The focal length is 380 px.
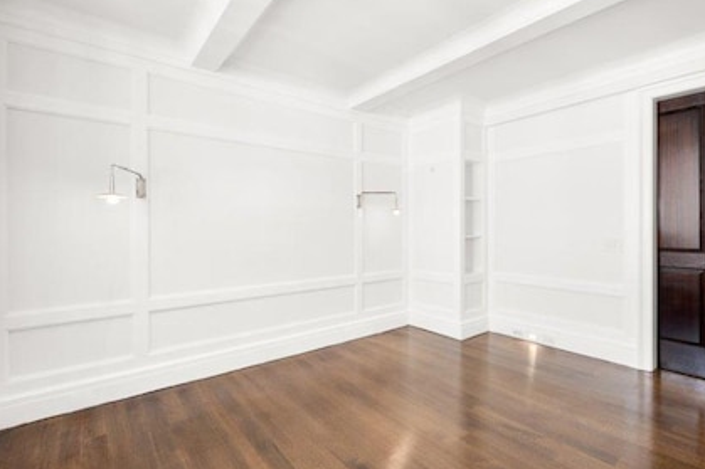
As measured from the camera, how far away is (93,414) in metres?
2.80

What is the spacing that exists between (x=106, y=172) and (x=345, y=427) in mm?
2614

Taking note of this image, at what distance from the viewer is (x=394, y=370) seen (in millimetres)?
3564

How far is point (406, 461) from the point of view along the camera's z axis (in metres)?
2.19

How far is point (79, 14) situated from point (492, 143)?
4249mm

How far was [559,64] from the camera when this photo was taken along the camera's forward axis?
353 cm

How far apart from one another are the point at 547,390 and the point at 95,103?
4.22 m

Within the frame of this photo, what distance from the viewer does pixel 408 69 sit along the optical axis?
12.1 feet

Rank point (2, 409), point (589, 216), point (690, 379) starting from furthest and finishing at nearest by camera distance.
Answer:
point (589, 216) > point (690, 379) > point (2, 409)

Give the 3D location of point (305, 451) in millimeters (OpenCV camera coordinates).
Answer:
(-281, 1321, 2307)

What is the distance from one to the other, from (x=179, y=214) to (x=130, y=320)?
3.10ft

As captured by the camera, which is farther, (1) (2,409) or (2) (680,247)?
(2) (680,247)

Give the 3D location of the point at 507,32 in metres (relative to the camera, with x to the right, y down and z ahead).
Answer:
(1.13, -1.46, 2.77)

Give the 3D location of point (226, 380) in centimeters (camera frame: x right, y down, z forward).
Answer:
(-111, 130, 339)

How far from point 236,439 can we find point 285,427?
319 millimetres

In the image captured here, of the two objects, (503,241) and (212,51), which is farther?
(503,241)

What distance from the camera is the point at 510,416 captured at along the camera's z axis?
2.69m

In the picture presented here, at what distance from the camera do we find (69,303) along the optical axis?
2854 millimetres

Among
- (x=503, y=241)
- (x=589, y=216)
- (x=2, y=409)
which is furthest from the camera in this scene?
(x=503, y=241)

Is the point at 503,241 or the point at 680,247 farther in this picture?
the point at 503,241

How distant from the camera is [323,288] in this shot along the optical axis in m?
4.31

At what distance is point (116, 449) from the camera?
2351 mm

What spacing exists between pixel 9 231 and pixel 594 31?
4.47m
